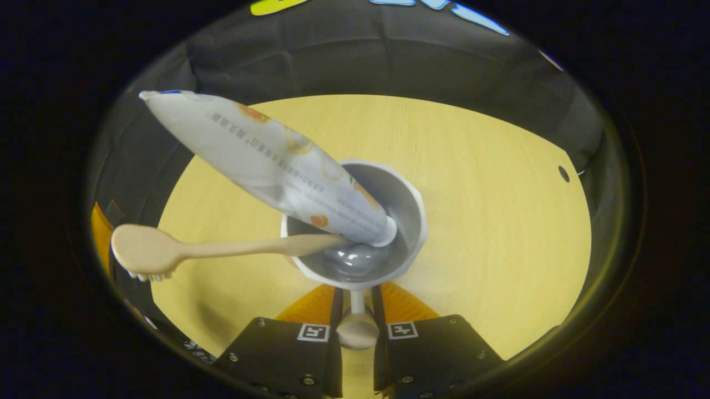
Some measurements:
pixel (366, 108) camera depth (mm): 295
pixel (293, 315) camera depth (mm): 77
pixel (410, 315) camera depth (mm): 76
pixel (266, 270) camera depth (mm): 184
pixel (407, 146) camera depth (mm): 243
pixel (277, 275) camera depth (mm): 181
